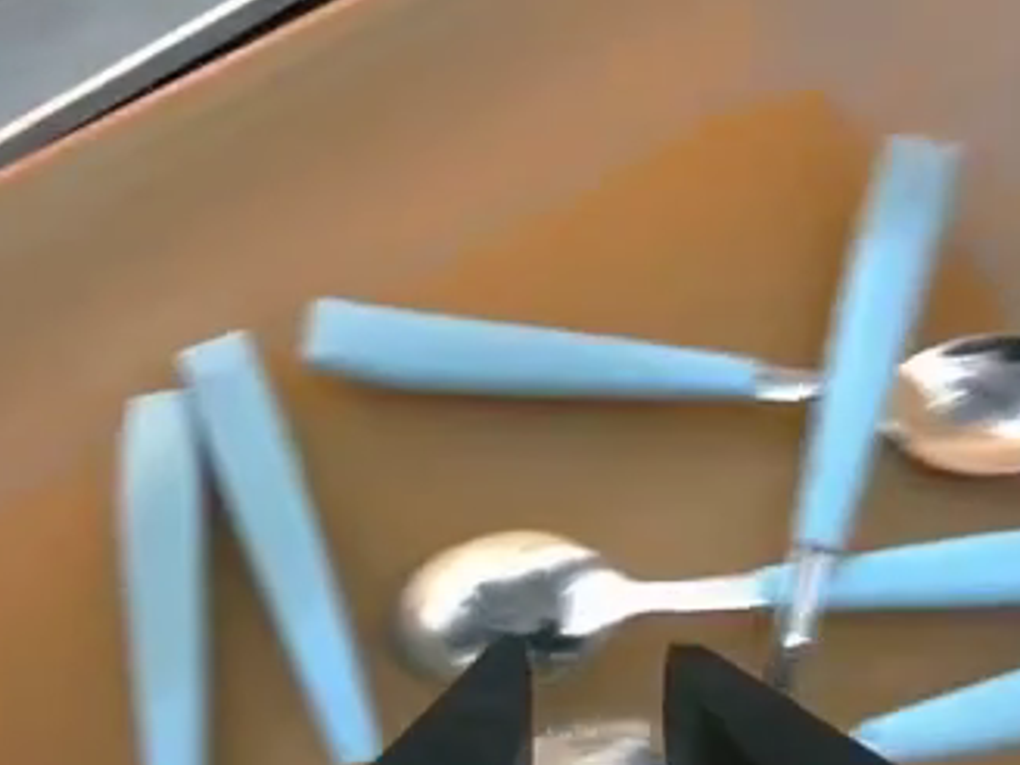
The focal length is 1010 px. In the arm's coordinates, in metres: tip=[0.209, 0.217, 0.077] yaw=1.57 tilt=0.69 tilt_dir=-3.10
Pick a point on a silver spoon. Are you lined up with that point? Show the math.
Silver spoon: pixel (517, 583)
Going straight down, the gripper lands at: (582, 758)
Offset right in the picture ≈ -0.012 m
Offset up in the picture ≈ 0.032 m
Picture right, in the arm's axes = (cos(yaw), sin(yaw)) = (cos(1.57), sin(1.57)) = (0.001, 1.000)
Picture up, in the arm's axes = (-sin(yaw), cos(yaw)) = (-1.000, 0.001)
Move = offset right · picture right + offset up · picture up = -0.012 · (0.001, 1.000) + 0.032 · (-1.000, 0.001) = (-0.032, -0.012) m
Goal = tip + move = (0.209, 0.217) + (-0.032, -0.012) = (0.177, 0.205) m
Length of the move = √((-0.032)² + (-0.012)²) = 0.034 m
Lined up (within 0.02 m)? 0.034 ≥ 0.02, so no
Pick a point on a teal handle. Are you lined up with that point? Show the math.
Teal handle: pixel (393, 346)
Going straight down, the gripper lands at: (582, 758)
Offset right in the picture ≈ -0.036 m
Offset up in the picture ≈ 0.079 m
Picture right, in the arm's axes = (cos(yaw), sin(yaw)) = (cos(1.57), sin(1.57)) = (0.001, 1.000)
Picture up, in the arm's axes = (-sin(yaw), cos(yaw)) = (-1.000, 0.001)
Move = offset right · picture right + offset up · picture up = -0.036 · (0.001, 1.000) + 0.079 · (-1.000, 0.001) = (-0.079, -0.036) m
Goal = tip + move = (0.209, 0.217) + (-0.079, -0.036) = (0.130, 0.181) m
Length of the move = √((-0.079)² + (-0.036)²) = 0.087 m
Lined up (within 0.02 m)? 0.087 ≥ 0.02, so no
